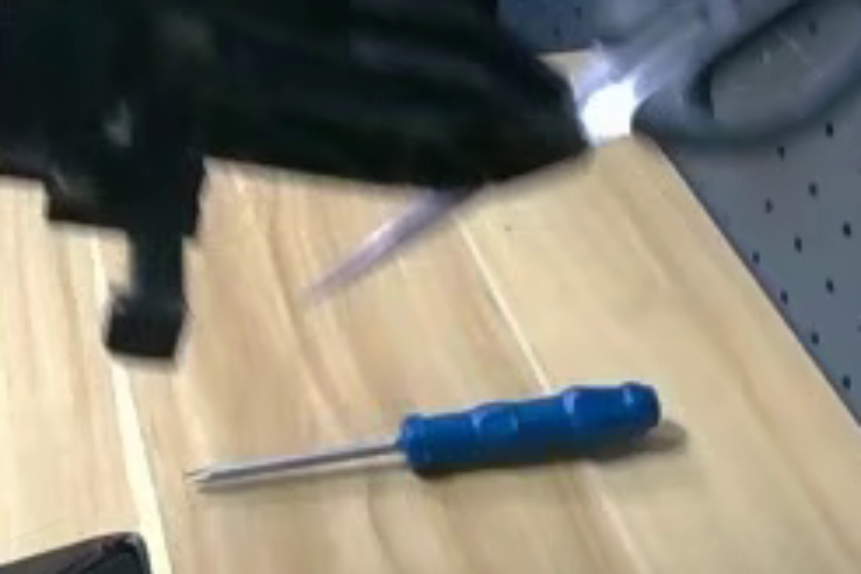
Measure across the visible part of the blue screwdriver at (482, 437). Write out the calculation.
True span ≈ 15.2 cm
Edges: (195, 482), (658, 410)
Span in the image = √((658 - 195)² + (482 - 410)²) = 469 px
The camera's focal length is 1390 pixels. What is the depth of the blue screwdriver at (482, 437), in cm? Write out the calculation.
Depth = focal length × true span / span in the image = 1390 × 15.2 / 469 = 45.0 cm
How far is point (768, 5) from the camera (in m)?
0.486
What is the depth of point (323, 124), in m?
0.246
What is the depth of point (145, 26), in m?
0.228
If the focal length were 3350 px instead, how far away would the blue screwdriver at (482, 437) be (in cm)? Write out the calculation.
Depth = focal length × true span / span in the image = 3350 × 15.2 / 469 = 108.6 cm
